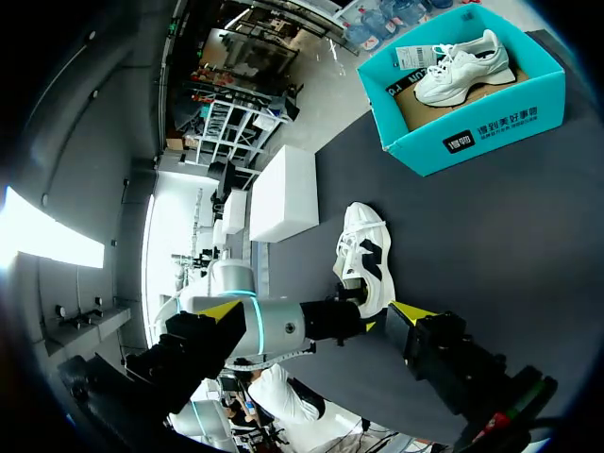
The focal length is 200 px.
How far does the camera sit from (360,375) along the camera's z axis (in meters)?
0.466

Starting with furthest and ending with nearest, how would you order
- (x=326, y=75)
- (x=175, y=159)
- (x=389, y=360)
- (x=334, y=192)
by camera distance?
(x=175, y=159) > (x=326, y=75) > (x=334, y=192) > (x=389, y=360)

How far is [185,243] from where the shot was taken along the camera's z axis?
3.851m

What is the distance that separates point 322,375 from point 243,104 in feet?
11.793

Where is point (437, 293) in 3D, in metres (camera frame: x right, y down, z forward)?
(0.251, 0.125, 0.343)

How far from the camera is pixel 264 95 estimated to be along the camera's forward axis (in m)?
2.827

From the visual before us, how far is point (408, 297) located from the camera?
1.308 feet

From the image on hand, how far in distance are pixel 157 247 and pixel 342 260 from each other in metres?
4.835

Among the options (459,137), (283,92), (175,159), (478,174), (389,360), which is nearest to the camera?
(459,137)

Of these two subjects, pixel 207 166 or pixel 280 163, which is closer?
pixel 280 163

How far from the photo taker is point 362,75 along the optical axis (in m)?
0.373

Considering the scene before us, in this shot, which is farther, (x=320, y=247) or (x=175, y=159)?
(x=175, y=159)

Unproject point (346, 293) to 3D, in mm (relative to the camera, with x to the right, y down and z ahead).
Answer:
(64, 129, 401)

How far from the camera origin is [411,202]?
417 mm

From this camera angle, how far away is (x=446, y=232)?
0.342 metres

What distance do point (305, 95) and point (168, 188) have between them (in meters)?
3.826

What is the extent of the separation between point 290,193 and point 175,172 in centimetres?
492.6

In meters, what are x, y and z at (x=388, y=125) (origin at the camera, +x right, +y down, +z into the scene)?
(0.146, -0.219, 0.342)

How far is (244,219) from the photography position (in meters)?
1.610

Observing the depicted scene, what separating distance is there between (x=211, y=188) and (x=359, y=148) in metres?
4.700

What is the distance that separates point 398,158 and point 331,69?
2940 millimetres

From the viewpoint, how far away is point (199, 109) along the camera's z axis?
2.393 meters

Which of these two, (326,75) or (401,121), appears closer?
(401,121)
